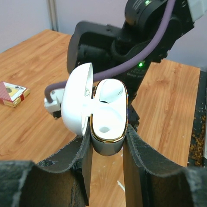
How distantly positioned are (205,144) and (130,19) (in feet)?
1.150

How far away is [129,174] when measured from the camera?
9.5 cm

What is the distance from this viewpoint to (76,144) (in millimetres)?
101

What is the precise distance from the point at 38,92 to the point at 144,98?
0.311 m

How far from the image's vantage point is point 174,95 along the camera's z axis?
1.858ft

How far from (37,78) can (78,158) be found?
565 millimetres

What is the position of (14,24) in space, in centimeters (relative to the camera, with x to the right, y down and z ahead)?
(-34.4, -30.3, 72.8)

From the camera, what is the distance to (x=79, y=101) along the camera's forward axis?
4.02 inches

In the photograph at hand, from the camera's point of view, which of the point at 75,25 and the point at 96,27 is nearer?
the point at 96,27

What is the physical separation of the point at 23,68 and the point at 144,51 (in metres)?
0.538

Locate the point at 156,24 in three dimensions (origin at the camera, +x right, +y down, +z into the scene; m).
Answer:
(0.064, -0.095, 0.223)

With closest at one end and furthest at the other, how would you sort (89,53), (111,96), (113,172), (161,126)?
(111,96) < (89,53) < (113,172) < (161,126)

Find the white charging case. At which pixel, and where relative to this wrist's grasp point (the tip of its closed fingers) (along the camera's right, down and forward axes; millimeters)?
[109,125], offset (-1, -6, -39)

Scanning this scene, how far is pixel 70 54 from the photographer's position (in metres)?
0.244

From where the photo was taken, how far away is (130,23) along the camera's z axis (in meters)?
0.252

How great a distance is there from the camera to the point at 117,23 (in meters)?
0.786

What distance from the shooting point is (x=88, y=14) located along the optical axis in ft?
2.688

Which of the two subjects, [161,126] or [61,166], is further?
[161,126]
